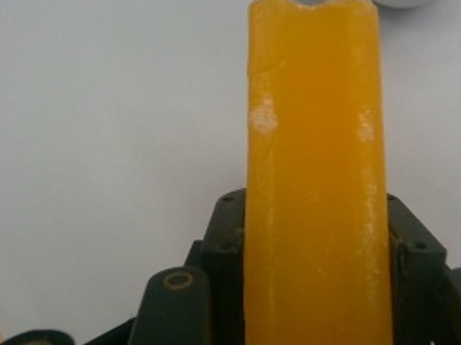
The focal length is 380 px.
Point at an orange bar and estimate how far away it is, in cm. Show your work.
Pixel: (316, 249)
Opposite edges: (247, 202), (383, 198)
Size in the image = sqrt((383 - 247)^2 + (202 - 198)^2) = 136 px
Real size: about 2.9 cm
Depth = focal length * real size / size in the image = 380 * 2.9 / 136 = 8.1 cm
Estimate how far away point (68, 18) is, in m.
0.23
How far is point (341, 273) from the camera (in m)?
0.08
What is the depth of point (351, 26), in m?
0.09
